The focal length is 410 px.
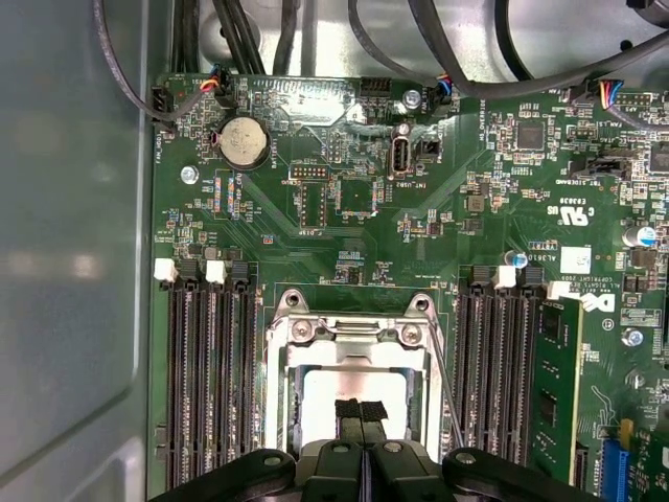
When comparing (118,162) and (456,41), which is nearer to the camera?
(118,162)

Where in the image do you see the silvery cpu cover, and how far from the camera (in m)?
(351, 351), 0.173 m

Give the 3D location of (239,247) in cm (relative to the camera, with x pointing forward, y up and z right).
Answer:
(17.9, 0.4, -4.1)

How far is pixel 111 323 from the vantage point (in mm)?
155

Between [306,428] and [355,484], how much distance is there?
0.09m

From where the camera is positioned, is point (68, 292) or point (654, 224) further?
point (654, 224)

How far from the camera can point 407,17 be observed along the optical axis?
0.19 m

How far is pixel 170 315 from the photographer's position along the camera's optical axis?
17.6 cm

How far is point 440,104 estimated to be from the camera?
16.6 cm

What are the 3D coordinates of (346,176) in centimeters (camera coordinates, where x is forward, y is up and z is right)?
(17.8, 3.4, 0.5)

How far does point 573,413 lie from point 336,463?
3.82 inches

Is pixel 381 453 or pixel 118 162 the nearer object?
pixel 381 453

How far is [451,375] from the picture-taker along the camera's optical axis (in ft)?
0.58

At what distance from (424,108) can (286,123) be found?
6.0 centimetres

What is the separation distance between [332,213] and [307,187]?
16 mm

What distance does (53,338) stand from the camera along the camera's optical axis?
12.4 cm

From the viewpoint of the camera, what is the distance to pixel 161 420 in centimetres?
18.1

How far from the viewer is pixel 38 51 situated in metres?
0.11
